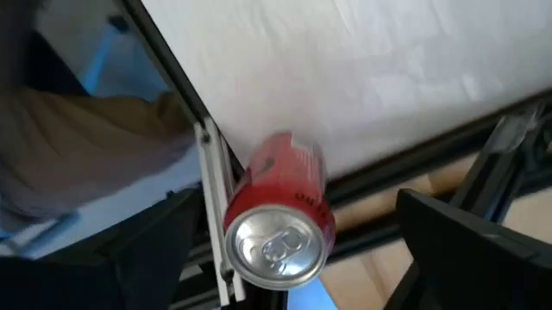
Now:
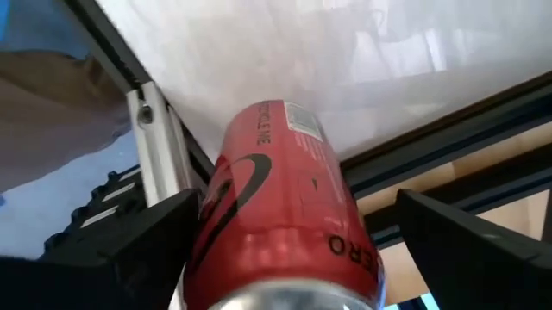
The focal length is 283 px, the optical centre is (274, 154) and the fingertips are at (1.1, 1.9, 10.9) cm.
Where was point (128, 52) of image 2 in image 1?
[198, 98]
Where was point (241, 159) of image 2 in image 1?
[262, 161]
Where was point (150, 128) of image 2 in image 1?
[208, 147]
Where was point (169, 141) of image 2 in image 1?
[220, 157]
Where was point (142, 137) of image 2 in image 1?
[203, 153]
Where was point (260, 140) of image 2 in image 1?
[272, 152]
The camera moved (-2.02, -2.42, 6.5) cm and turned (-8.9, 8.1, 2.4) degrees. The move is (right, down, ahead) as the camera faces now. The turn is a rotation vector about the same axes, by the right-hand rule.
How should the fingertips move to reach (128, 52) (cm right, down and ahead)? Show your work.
In image 1: (198, 98)
Lens distortion: small
Corrected for the turn = (198, 98) rotated by (8.9, -8.1, -2.4) degrees = (145, 51)
Parallax in x = 145 - 128 = 17 px
Pixels from centre = 145 - 274 = -129 px
Depth = (focal length × move right - pixels from centre × move ahead) / parallax = (283 × (-2.02) - (-129) × 6.5) / 17 = (-571.66 - (-838.5)) / 17 = 266.84 / 17 = 15.7 cm
Right of the camera = (x - centre x) × depth / focal length = (128 - 274) × 15.7 / 283 = -8.1 cm
Down from the camera = (y - centre y) × depth / focal length = (52 - 154) × 15.7 / 283 = -5.7 cm
From the fingertips = (right, down, depth) - fingertips = (-8.1, -5.7, 15.7) - (1.1, 1.9, 10.9) = (-9.2, -7.6, 4.8) cm
Would closing now pinch that exact spot? no
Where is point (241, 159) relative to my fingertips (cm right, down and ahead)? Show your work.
In image 1: (262, 161)
Lens distortion: small
Corrected for the turn = (262, 161) rotated by (8.9, -8.1, -2.4) degrees = (220, 118)
Parallax in y = 118 - 159 = -41 px
Pixels from centre = 118 - 154 = -36 px
Depth = (focal length × move down - pixels from centre × move ahead) / parallax = (283 × (-2.42) - (-36) × 6.5) / (-41) = (-684.86 - (-234)) / (-41) = -450.86 / (-41) = 11.0 cm
Right of the camera = (x - centre x) × depth / focal length = (241 - 274) × 11.0 / 283 = -1.3 cm
Down from the camera = (y - centre y) × depth / focal length = (159 - 154) × 11.0 / 283 = 0.2 cm
From the fingertips = (right, down, depth) - fingertips = (-1.3, 0.2, 11.0) - (1.1, 1.9, 10.9) = (-2.4, -1.7, 0.1) cm
Would closing now pinch that exact spot? maybe
